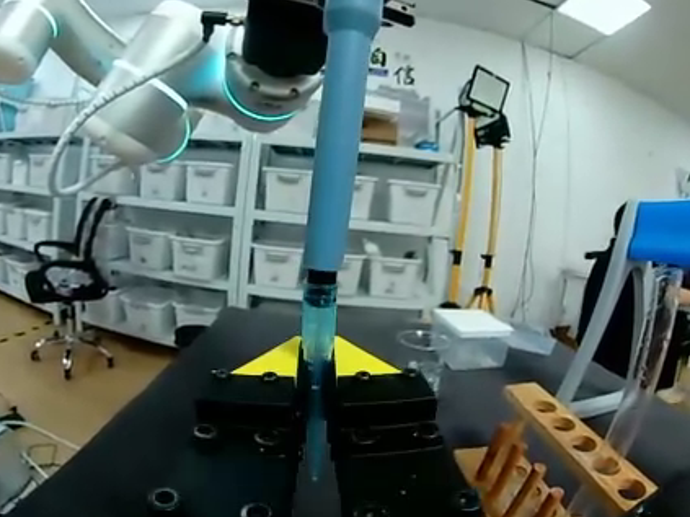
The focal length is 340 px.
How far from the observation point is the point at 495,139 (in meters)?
1.896

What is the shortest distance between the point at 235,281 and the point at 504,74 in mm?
2539

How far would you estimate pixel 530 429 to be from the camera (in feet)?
1.047

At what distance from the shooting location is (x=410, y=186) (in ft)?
5.981

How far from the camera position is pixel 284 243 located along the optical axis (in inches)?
80.08

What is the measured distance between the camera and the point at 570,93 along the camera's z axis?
2345mm

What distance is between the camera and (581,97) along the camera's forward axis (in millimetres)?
2354

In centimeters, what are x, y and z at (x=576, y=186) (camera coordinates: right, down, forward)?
(200.6, -53.8, 242.9)

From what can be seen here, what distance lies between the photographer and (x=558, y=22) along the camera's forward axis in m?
1.823

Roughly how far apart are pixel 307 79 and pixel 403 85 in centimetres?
234.4

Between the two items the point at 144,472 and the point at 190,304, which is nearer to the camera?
the point at 144,472

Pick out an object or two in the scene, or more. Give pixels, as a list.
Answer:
- thin clear test tube [315, 405]
- wooden rack [578, 439]
- small clear vessel [418, 349]

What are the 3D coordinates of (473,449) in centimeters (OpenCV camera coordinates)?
(12.4, 18.5, 27.7)

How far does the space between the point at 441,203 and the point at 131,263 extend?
1.968 meters

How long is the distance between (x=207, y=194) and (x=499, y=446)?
1.879 metres

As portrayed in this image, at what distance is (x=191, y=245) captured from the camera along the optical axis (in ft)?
5.697

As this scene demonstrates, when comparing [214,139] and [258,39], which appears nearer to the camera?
[258,39]

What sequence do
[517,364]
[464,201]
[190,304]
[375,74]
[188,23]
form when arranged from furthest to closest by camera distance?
1. [375,74]
2. [190,304]
3. [464,201]
4. [517,364]
5. [188,23]
